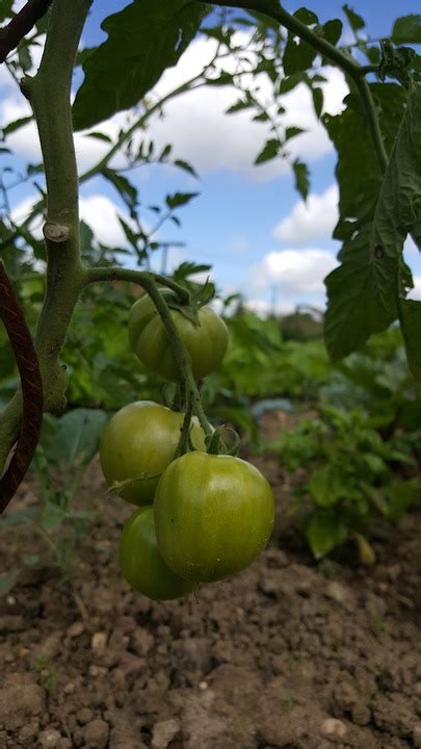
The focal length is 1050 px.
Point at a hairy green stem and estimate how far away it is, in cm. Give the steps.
Position in the image: (168, 324)
Edge pixels: (119, 267), (212, 432)
Size in the image = sqrt((212 - 119)^2 + (432 - 267)^2) = 189 px
True size: about 9.0 cm
Distance from the camera = focal length * true size / size in the image = 1050 * 9.0 / 189 = 50.0 cm
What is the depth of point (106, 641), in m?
0.792
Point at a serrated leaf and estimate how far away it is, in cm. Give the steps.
Position in the image: (353, 300)
Edge pixels: (346, 355), (366, 226)
Size in the image = sqrt((366 - 346)^2 + (355 - 226)^2) = 131 px
True size: about 7.6 cm
Distance from the camera = focal length * true size / size in the image = 1050 * 7.6 / 131 = 60.9 cm
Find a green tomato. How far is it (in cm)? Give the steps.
Position in the image: (212, 515)
Edge pixels: (198, 582), (225, 456)
Size in the image = sqrt((225 - 198)^2 + (582 - 456)^2) = 129 px
True size: about 5.8 cm
Distance from the camera = focal length * true size / size in the image = 1050 * 5.8 / 129 = 47.2 cm
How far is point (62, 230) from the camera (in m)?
0.468
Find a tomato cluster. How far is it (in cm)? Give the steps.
Position in the image: (185, 486)
Edge pixels: (146, 296), (193, 588)
Size in the image = sqrt((193 - 146)^2 + (588 - 296)^2) = 296 px
True size: about 14.0 cm
Distance from the camera = focal length * true size / size in the image = 1050 * 14.0 / 296 = 49.7 cm
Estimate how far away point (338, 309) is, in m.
0.614
